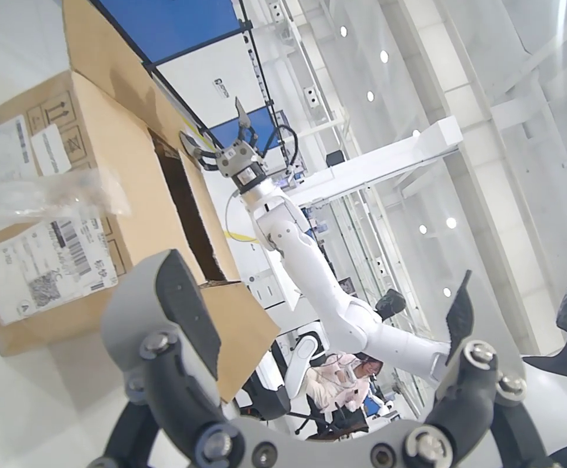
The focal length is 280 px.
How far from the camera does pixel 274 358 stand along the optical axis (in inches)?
86.46

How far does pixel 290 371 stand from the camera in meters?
2.087

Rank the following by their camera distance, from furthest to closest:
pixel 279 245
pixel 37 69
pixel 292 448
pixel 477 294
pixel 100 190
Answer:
pixel 37 69, pixel 279 245, pixel 100 190, pixel 477 294, pixel 292 448

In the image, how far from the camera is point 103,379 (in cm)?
36.7

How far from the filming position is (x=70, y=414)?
0.306m

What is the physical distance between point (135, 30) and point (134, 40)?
0.114 meters

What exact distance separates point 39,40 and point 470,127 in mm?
4588

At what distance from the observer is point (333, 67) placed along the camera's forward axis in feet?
20.101

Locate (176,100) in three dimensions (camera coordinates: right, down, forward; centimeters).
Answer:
(-125.6, -157.0, 357.7)

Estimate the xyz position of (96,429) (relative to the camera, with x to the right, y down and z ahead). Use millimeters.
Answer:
(-220, 226, 323)

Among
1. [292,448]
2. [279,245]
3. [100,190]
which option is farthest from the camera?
[279,245]

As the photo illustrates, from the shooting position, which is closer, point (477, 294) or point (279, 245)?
point (477, 294)

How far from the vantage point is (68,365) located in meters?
0.334

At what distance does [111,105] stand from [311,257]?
1.119ft

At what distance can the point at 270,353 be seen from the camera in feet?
6.936

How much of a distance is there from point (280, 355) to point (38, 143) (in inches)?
88.98

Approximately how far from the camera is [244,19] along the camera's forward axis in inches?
110.86

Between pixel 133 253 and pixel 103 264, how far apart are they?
1.00 inches

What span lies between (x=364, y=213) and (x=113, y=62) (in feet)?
22.045

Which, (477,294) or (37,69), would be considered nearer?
(477,294)

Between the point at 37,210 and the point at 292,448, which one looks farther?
the point at 37,210

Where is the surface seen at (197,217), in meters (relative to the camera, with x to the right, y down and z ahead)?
(-0.133, -0.025, 0.460)

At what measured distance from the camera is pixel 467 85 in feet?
12.534
